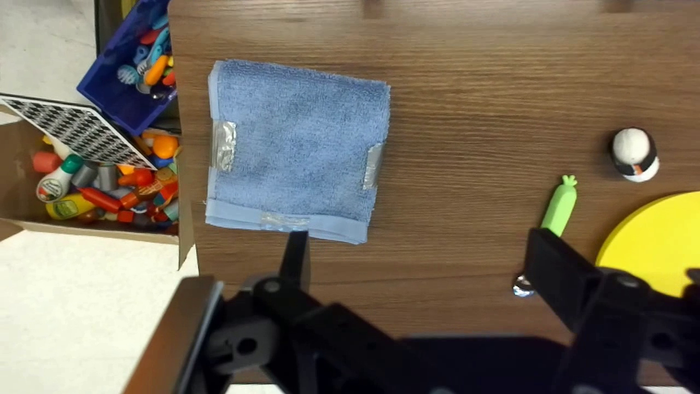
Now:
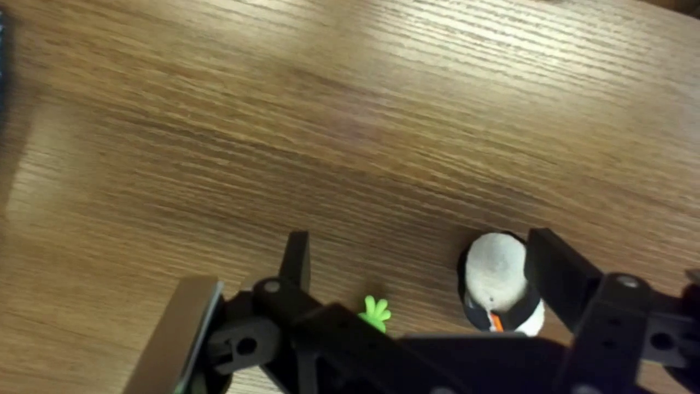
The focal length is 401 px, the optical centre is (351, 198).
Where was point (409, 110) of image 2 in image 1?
[571, 81]
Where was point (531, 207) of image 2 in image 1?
[640, 111]
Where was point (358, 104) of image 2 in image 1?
[546, 85]
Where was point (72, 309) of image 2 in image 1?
[419, 216]
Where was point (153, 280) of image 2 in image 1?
[456, 193]
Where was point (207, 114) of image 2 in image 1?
[475, 108]
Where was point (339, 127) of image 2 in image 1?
[538, 98]
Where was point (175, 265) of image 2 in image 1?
[466, 183]
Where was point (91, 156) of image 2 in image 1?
[424, 141]
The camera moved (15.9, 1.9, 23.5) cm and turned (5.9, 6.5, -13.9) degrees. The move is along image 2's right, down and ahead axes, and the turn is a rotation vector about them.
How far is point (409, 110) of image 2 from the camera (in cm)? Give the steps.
In image 1: (571, 81)
Lens distortion: small
Corrected for the turn = (571, 81) rotated by (-5.9, -6.5, 13.9) degrees = (527, 176)
Shift in x = 527 - 409 = 118 px
Pixels from centre = 527 - 351 = 176 px
Depth = (focal length * move right - pixels from centre * move ahead) / shift = (401 * 15.9 - 176 * 23.5) / 118 = (6375.9 - 4136) / 118 = 2239.9 / 118 = 19.0 cm
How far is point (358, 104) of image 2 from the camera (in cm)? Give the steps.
In image 1: (546, 85)
Lens distortion: small
Corrected for the turn = (546, 85) rotated by (-5.9, -6.5, 13.9) degrees = (505, 174)
Shift in x = 505 - 358 = 147 px
Pixels from centre = 505 - 351 = 154 px
Depth = (focal length * move right - pixels from centre * move ahead) / shift = (401 * 15.9 - 154 * 23.5) / 147 = (6375.9 - 3619) / 147 = 2756.9 / 147 = 18.8 cm
